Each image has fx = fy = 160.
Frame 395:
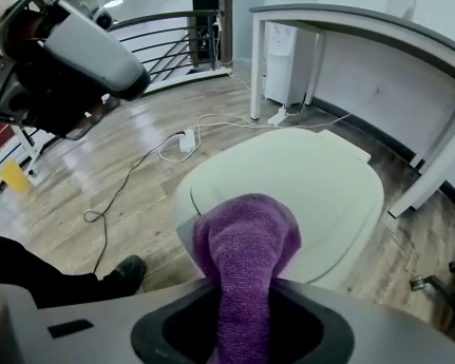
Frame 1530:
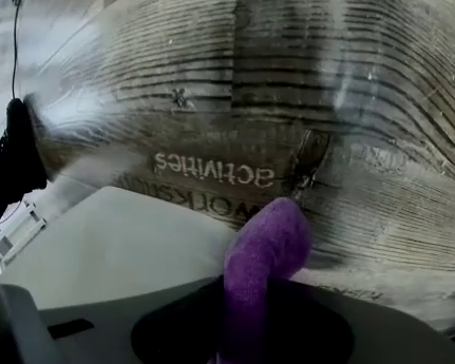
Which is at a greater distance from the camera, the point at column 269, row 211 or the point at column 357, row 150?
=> point at column 269, row 211
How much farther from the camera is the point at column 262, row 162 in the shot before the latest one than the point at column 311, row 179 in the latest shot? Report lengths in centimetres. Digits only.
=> 11.0
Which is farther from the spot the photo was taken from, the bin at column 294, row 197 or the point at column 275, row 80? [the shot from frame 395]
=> point at column 275, row 80
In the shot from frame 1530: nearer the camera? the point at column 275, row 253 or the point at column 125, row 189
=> point at column 275, row 253
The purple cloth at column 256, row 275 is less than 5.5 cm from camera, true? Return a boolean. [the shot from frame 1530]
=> False
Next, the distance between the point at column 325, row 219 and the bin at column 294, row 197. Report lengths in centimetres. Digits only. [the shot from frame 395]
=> 4.0
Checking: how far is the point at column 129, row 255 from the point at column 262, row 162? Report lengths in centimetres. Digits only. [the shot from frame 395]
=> 60.6
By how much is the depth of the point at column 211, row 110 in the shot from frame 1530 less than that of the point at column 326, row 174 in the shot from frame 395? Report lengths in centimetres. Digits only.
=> 8.7
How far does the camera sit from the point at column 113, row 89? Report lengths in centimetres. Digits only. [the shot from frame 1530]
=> 11.0
